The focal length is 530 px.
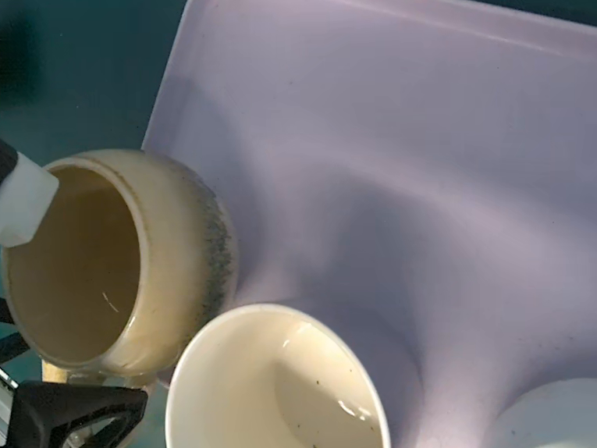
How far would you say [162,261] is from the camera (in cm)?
21.1

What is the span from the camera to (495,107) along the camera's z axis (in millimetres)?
242

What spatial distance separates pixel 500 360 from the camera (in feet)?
0.77

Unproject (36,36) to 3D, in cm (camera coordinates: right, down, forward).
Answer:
(-18.6, -12.4, 36.0)

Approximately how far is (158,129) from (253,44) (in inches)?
2.81

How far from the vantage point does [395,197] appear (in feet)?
0.84

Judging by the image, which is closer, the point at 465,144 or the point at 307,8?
the point at 465,144

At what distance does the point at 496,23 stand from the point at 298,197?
4.55 inches

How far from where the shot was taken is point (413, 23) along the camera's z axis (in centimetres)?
25.7

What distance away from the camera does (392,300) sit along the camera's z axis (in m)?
0.25

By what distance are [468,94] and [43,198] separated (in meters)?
0.18

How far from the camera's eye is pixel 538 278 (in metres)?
0.23

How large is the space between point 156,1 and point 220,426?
0.24 m

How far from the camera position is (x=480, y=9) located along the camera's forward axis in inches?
9.67

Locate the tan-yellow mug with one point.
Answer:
(126,261)

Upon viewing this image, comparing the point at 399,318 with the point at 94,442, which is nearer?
the point at 94,442

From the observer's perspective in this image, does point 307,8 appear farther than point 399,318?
Yes

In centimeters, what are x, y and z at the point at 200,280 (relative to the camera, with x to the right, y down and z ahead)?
(-4.5, 2.4, 23.3)
